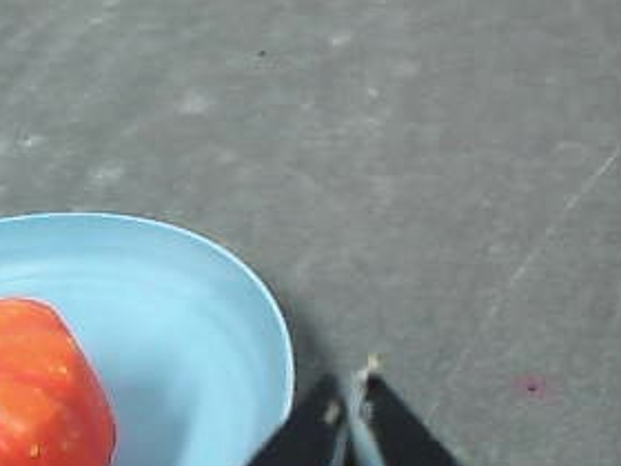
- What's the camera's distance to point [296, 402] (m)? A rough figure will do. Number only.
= 0.30
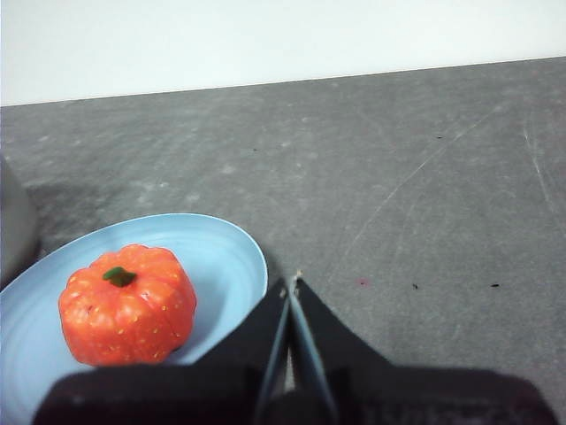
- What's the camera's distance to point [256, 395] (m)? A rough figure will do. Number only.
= 0.07
